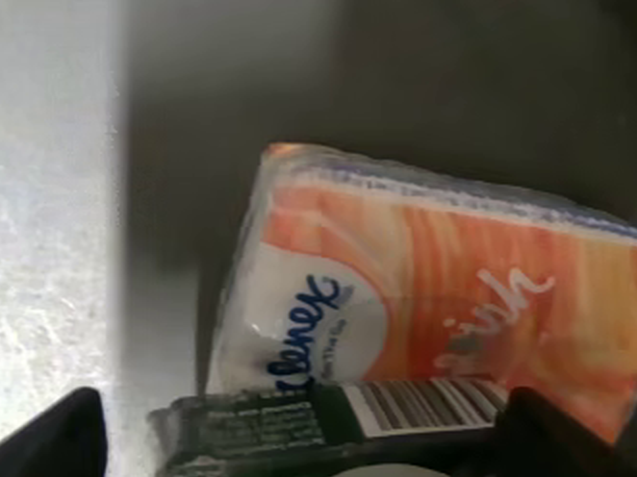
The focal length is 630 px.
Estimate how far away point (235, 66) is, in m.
0.114
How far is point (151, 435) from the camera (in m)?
0.124
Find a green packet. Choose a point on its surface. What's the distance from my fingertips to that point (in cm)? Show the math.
Where the fingertips would meet: pixel (289, 425), depth: about 9.5 cm
Green packet: pixel (331, 466), depth: about 8.8 cm
Forward = object depth - fingertip depth = 8.8 - 9.5 = -0.7 cm
Right of the fingertips: about 0.6 cm
Down from the fingertips: about 0.3 cm
Total distance = sqrt(forward^2 + right^2 + down^2) = sqrt((-0.7)^2 + 0.6^2 + 0.3^2) = 1.0 cm
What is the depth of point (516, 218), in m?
0.098
